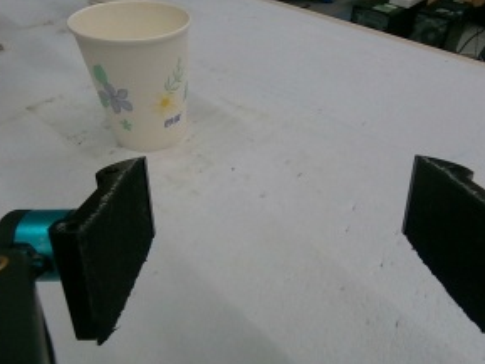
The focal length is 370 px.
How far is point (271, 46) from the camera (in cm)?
39.9
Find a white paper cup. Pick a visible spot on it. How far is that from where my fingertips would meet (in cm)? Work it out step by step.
Where the fingertips would meet: at (278, 220), depth ≈ 11.2 cm
White paper cup: at (140, 72), depth ≈ 21.0 cm
Forward = object depth − fingertip depth = 21.0 − 11.2 = 9.8 cm
Right of the fingertips ≈ -7.2 cm
Down from the fingertips ≈ -7.9 cm
Straight-line distance = √(forward² + right² + down²) = √(9.8² + (-7.2)² + (-7.9)²) = 14.5 cm
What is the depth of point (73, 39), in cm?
39.5
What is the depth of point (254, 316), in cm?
16.8
